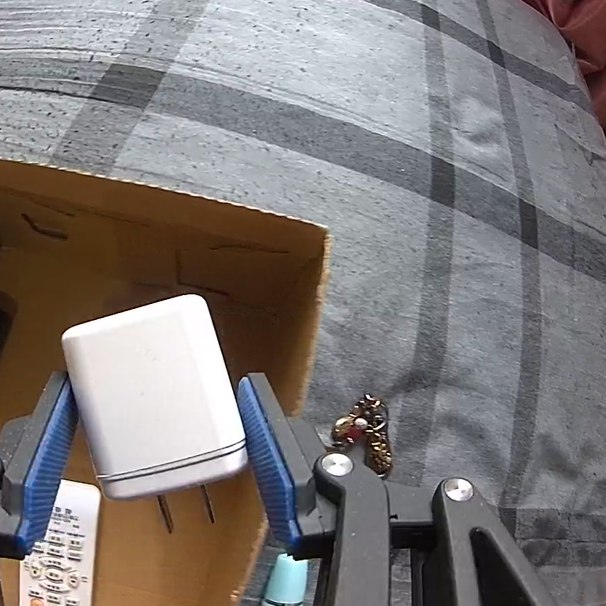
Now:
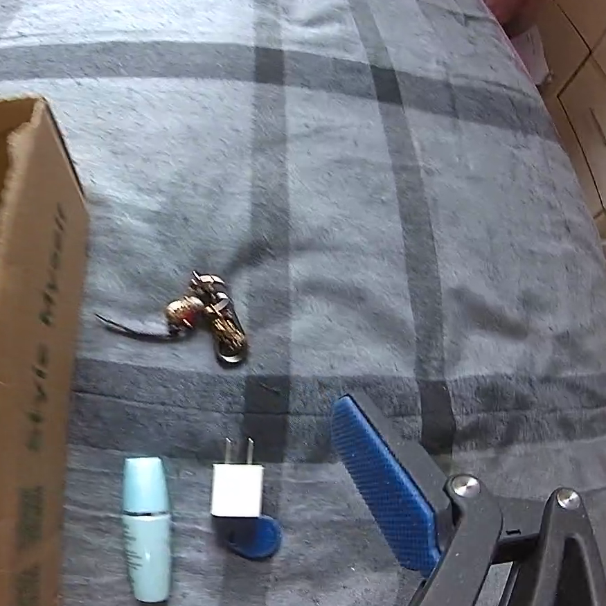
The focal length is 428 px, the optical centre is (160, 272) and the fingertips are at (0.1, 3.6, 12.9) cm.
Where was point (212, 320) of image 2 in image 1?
[370, 439]
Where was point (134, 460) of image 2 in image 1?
[286, 558]
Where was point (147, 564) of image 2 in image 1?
out of view
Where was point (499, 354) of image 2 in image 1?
[556, 493]
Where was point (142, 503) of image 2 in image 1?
[286, 595]
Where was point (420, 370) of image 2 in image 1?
[502, 500]
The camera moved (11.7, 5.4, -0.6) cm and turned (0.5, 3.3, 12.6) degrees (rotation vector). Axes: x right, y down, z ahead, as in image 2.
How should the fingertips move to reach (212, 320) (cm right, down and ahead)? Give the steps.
Match in image 1: (370, 439)
Lens distortion: too large to triangulate
Depth by eye ≈ 26.2 cm
Right of the camera = (x - centre x) × depth / focal length = (212 - 160) × 26.2 / 428 = 3.2 cm
Down from the camera = (y - centre y) × depth / focal length = (320 - 272) × 26.2 / 428 = 2.9 cm
Offset = (right, down, depth) - fingertips = (3.2, 2.9, 26.2) - (0.1, 3.6, 12.9) = (3.1, -0.7, 13.3) cm
Between the fingers? no
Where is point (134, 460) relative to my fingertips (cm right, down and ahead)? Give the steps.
Match in image 1: (286, 558)
Lens distortion: too large to triangulate
Depth by eye ≈ 22.0 cm
Right of the camera ≈ -1.4 cm
Down from the camera ≈ 10.4 cm
Offset = (right, down, depth) - fingertips = (-1.4, 10.4, 22.0) - (0.1, 3.6, 12.9) = (-1.5, 6.8, 9.1) cm
Between the fingers? no
